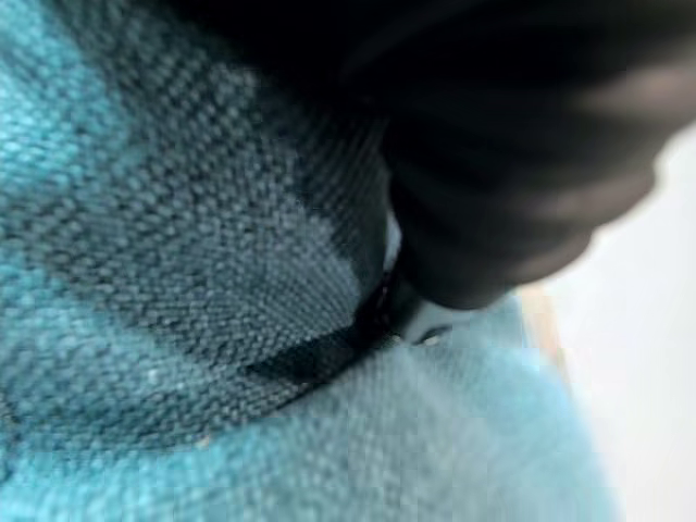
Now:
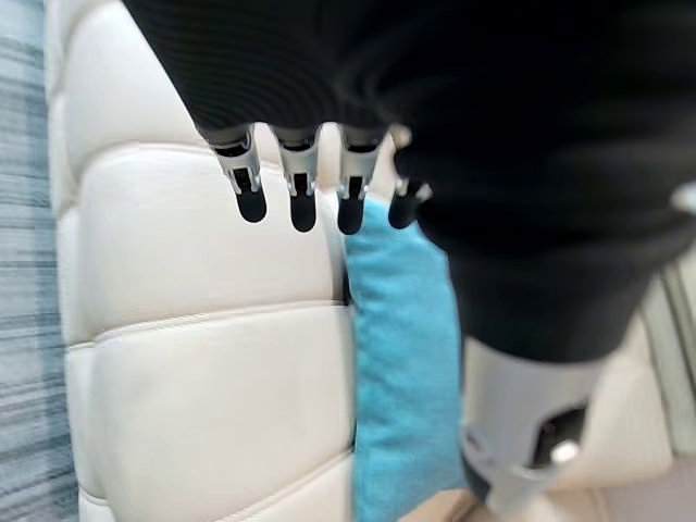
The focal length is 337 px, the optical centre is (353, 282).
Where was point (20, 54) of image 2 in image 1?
out of view
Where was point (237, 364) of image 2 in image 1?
out of view
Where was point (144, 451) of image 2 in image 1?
out of view
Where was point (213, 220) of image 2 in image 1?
out of view
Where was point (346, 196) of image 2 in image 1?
moved
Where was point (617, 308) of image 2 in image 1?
on the gripper
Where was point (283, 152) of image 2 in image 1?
moved
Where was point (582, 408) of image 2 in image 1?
on the gripper
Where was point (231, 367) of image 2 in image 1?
out of view
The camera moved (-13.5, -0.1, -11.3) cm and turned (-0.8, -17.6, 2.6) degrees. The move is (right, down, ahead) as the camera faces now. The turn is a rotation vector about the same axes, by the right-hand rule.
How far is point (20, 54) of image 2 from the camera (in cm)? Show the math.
In image 1: out of view, so can't triangulate
Depth by eye: about 57.7 cm
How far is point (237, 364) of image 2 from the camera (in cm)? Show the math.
In image 1: out of view, so can't triangulate
Depth by eye: about 34.6 cm
